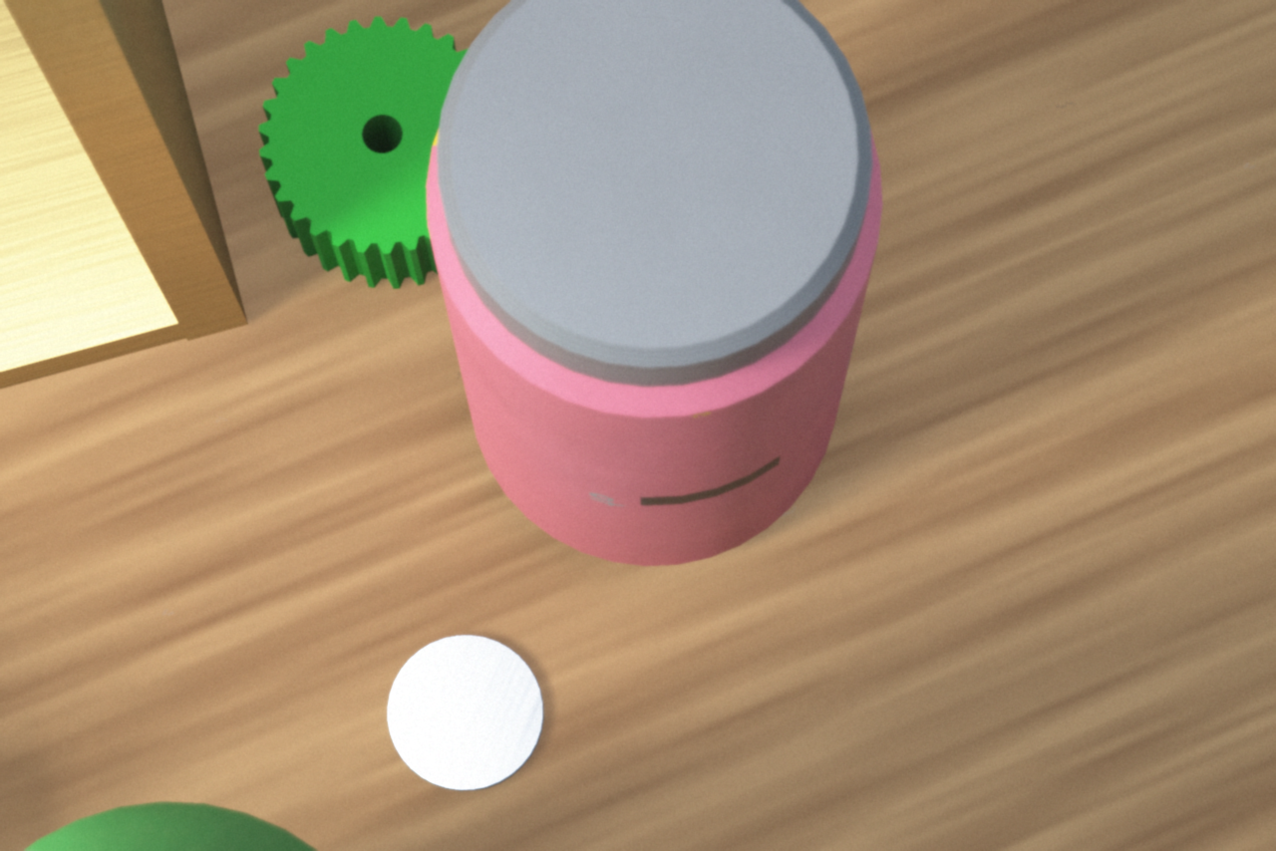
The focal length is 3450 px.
| 3D distance between the jar near column 654, row 262 and the gear near column 360, row 147 | 13.3 cm |
| measured depth of the jar near column 654, row 262 | 43.6 cm |
| estimated depth of the coin near column 466, row 712 | 55.8 cm |
| depth separation the spot at column 510, row 261 to the spot at column 1043, row 99 | 14.6 cm |
| d(the coin near column 466, row 712, the spot at column 832, row 106) | 15.6 cm |
| the gear near column 360, row 147 camera range | 55.8 cm |
| true distance the spot at column 472, row 709 to the spot at column 719, row 549 | 4.8 cm |
| sensor-to-spot at column 350, row 105 distance | 55.9 cm |
